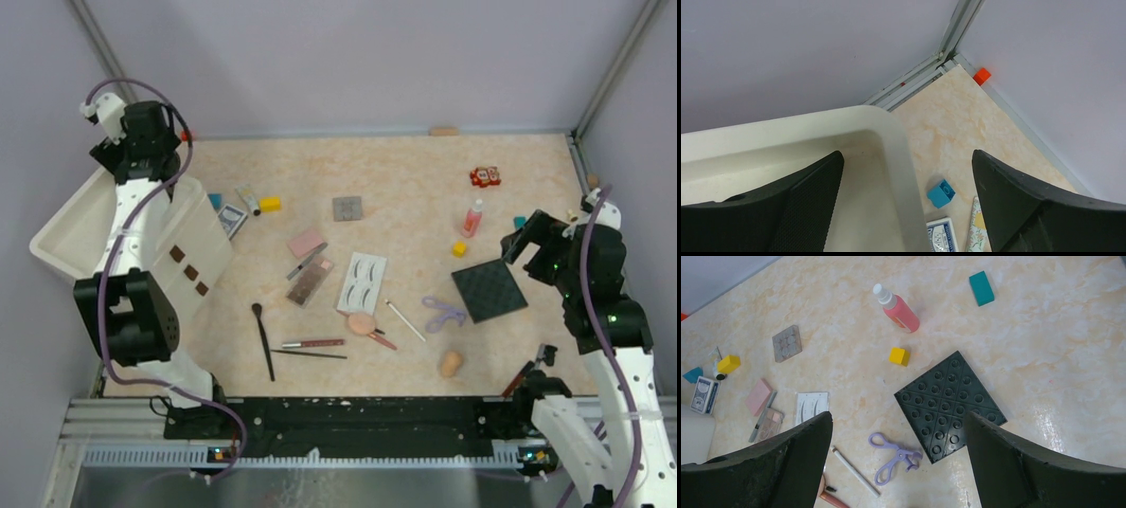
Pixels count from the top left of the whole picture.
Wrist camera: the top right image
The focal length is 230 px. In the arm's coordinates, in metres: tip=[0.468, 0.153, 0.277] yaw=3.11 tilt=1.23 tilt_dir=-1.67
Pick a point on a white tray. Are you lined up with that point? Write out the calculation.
White tray: pixel (786, 131)
Spot straight below the gripper: (906, 155)
Offset right in the picture ~ -0.070 m
Offset up in the picture ~ 0.006 m
Picture right, in the arm's axes = (cos(yaw), sin(yaw)) = (cos(3.11), sin(3.11)) = (-1.000, 0.032)
Picture up, in the arm's axes = (-sin(yaw), cos(yaw)) = (-0.032, -1.000)
Move = offset right * picture right + offset up * picture up = -0.070 * (-1.000, 0.032) + 0.006 * (-0.032, -1.000) = (0.070, -0.008) m
Goal = tip + move = (0.468, 0.153) + (0.070, -0.008) = (0.538, 0.145) m
Distance to move = sqrt(0.070**2 + (-0.008)**2) = 0.070 m
Lined up (within 0.02 m)? 0.070 >= 0.02, so no
